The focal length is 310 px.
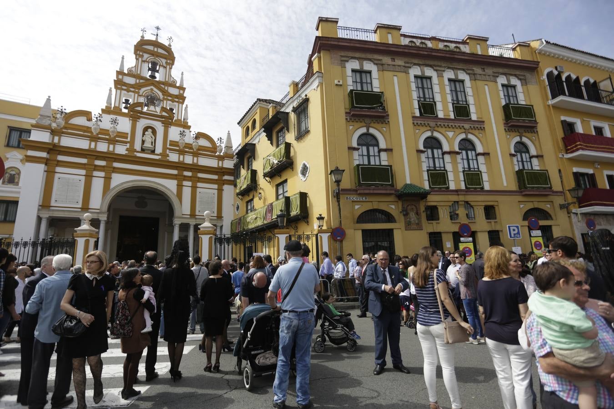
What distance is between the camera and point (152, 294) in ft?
15.4

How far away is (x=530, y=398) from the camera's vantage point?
300 cm

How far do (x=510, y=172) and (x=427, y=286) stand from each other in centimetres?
1611

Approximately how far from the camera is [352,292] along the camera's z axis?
11625 mm

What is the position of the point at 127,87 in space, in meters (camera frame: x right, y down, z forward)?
(-14.39, -9.43, 24.52)

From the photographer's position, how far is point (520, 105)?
17.3m

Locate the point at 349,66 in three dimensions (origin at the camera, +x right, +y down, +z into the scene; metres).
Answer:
(2.27, -7.40, 16.33)

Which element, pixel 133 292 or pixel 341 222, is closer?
pixel 133 292

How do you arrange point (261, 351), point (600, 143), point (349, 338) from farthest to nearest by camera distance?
point (600, 143)
point (349, 338)
point (261, 351)

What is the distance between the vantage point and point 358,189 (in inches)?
575

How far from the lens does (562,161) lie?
17.8 m

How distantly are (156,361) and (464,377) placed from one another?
5128 millimetres

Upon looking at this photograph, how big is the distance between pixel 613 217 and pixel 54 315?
83.1ft

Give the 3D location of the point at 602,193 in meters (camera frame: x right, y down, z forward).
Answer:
(16.80, -0.61, 17.36)

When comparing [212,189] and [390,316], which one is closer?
[390,316]

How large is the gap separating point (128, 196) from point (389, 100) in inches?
825

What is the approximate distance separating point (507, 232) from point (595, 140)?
31.5 ft

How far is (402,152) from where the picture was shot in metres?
15.7

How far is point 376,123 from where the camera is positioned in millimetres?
15867

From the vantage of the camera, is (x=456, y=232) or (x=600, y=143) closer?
(x=456, y=232)

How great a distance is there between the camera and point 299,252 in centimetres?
418

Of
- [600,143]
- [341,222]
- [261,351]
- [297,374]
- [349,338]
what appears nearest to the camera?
[297,374]

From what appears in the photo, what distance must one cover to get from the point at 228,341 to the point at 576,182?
2115 cm
